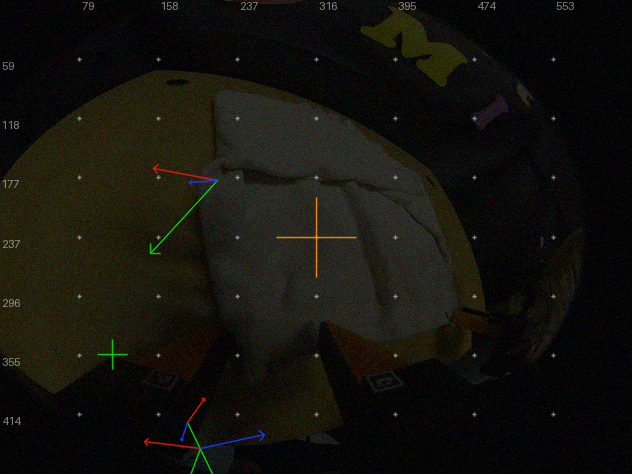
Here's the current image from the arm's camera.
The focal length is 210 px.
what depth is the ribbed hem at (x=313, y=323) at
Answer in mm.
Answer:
149
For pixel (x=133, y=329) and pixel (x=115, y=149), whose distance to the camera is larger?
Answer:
pixel (x=115, y=149)
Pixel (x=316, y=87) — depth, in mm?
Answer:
467
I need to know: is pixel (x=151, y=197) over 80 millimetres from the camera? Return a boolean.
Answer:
True
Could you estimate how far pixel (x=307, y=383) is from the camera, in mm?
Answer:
135
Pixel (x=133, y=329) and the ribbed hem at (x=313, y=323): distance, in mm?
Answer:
132
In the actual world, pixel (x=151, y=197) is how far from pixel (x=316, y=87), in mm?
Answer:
586
